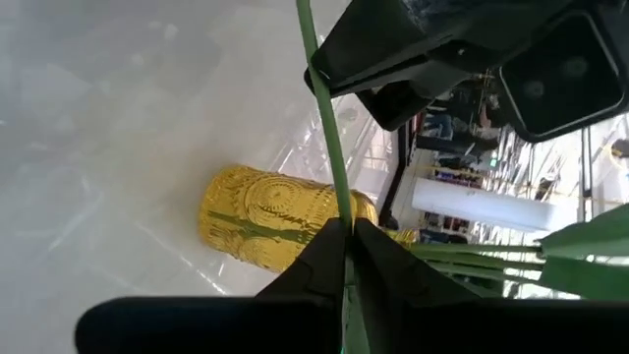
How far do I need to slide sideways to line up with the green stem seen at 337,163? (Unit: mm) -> left 4 mm
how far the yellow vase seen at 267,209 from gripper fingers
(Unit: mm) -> 90 mm
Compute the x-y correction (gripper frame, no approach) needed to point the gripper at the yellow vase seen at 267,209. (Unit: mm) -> left 41 mm; down 28 mm
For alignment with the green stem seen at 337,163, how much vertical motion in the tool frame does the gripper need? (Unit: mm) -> up 24 mm
